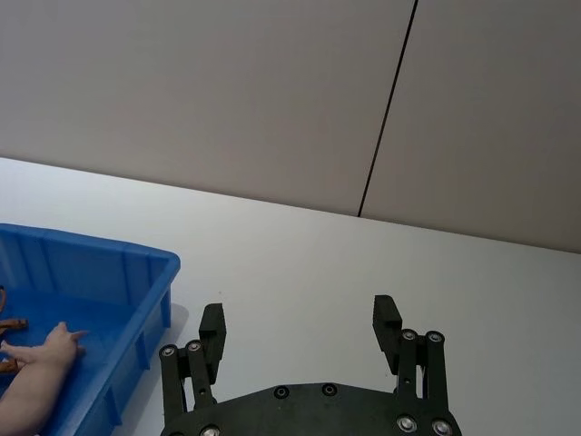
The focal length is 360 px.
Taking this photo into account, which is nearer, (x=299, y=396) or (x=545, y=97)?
(x=299, y=396)

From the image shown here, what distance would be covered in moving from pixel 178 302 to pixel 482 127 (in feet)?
1.49

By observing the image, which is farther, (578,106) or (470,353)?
(578,106)

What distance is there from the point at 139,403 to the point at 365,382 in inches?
7.46

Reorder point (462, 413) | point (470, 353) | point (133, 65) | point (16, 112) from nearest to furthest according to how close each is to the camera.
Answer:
point (462, 413) → point (470, 353) → point (133, 65) → point (16, 112)

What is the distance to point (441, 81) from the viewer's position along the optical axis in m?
0.47

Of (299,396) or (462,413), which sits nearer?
(299,396)

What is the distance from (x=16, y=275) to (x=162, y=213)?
194 millimetres

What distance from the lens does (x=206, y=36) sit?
47.1 centimetres

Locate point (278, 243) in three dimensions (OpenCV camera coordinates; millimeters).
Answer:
(-14, 34, 480)

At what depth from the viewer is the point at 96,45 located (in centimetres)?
49.0

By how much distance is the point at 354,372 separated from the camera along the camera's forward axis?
327 millimetres

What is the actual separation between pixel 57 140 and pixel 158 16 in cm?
26.3

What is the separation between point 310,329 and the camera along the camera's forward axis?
1.194 feet

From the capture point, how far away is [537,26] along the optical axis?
1.399ft

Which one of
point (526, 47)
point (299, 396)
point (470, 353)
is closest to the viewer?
point (299, 396)

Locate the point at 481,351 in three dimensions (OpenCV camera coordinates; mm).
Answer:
(200, 139, 368)

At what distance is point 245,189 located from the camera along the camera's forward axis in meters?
0.58

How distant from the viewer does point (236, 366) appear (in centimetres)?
31.5

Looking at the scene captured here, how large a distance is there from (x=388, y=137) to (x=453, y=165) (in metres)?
0.11

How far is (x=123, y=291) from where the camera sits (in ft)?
1.10

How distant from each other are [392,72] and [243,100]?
20.6 centimetres

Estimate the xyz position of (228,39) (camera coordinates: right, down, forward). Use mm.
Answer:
(-80, -237, 470)
